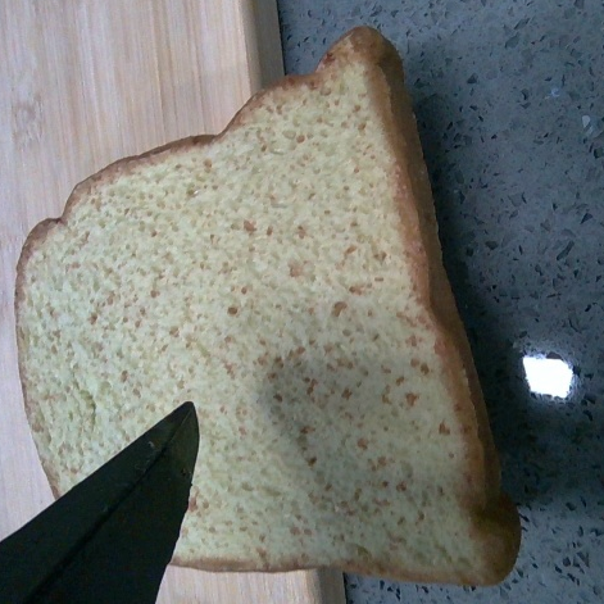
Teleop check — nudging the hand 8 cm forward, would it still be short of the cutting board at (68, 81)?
Yep.
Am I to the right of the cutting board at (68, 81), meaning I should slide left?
Yep.
